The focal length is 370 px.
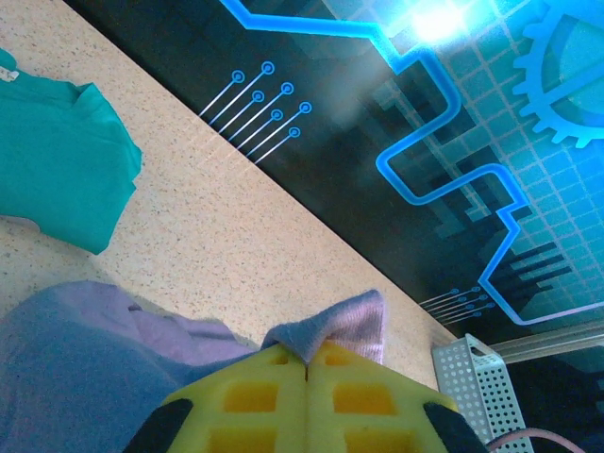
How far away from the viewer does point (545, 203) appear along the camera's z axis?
1.953 feet

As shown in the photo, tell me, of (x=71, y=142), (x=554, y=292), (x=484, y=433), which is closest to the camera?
(x=71, y=142)

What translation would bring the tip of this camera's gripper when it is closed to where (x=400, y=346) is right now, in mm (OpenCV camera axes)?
(182, 190, 587)

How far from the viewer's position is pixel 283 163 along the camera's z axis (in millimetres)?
584

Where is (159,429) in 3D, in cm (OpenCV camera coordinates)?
(-2.2, 3.1, 5.6)

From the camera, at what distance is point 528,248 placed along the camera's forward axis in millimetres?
672

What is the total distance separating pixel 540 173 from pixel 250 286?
1.529 ft

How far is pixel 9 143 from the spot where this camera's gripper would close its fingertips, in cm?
29.8

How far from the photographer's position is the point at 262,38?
17.79 inches

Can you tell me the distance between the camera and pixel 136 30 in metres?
0.458

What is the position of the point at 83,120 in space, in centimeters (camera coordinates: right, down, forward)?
(-19.8, -9.6, 33.0)

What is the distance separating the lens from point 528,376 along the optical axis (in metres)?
0.858

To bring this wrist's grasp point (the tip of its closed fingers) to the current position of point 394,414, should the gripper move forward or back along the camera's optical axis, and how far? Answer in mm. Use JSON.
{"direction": "back", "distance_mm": 32}

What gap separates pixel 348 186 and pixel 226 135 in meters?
0.210

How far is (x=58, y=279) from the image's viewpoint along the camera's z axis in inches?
11.83

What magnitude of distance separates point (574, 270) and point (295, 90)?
0.632m

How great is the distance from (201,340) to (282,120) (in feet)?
1.057

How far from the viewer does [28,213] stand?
276 millimetres

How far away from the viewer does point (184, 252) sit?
1.340 ft

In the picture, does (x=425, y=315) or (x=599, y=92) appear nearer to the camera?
(x=599, y=92)

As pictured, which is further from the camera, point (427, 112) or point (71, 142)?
point (427, 112)

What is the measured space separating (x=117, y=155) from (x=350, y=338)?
0.329 meters

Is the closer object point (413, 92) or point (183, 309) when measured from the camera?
point (183, 309)

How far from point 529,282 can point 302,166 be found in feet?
1.739

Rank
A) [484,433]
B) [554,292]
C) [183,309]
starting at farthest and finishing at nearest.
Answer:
[554,292] → [484,433] → [183,309]

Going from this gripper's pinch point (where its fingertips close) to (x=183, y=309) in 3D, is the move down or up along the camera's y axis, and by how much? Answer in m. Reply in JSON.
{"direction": "down", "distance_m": 0.051}

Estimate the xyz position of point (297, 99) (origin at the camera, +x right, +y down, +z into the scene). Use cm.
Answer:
(-0.6, -17.4, 50.5)
